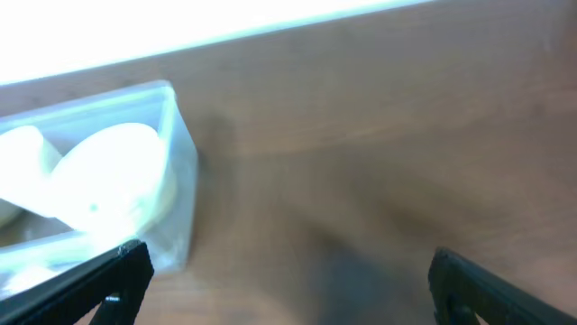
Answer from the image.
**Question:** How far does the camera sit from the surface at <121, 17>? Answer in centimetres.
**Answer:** Approximately 54.9 centimetres.

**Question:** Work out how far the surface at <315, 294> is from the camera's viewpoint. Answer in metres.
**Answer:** Somewhere near 0.247 metres.

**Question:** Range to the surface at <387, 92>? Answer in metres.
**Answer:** Roughly 0.399 metres.

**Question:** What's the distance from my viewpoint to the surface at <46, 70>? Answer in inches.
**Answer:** Estimated at 24.5 inches.

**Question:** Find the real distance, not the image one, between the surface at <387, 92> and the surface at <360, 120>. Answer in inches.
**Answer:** My estimate is 2.6 inches.

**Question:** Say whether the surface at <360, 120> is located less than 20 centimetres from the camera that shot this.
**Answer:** no

